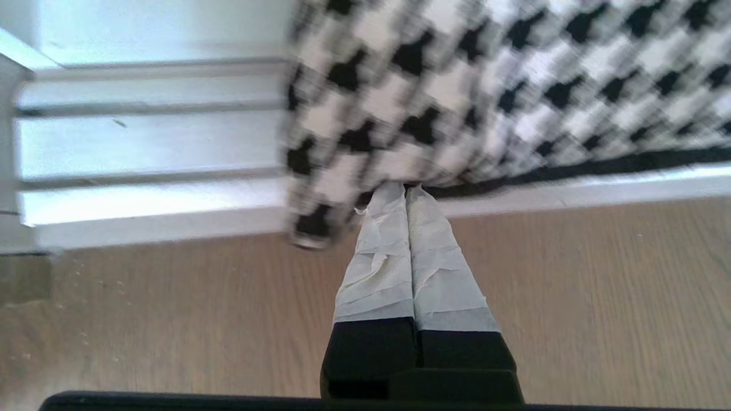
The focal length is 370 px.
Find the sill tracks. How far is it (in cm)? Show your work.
Position in the image: (149, 137)
Opposite edges: (149, 67), (157, 240)
Size in pixels = sqrt((157 - 149)**2 + (240 - 67)**2) = 173 px
True size ~ 10.8 cm
Distance = focal length * true size / size in pixels = 370 * 10.8 / 173 = 23.1 cm
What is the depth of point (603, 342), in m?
0.303
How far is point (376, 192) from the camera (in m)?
0.127
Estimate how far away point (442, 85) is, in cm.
11.9
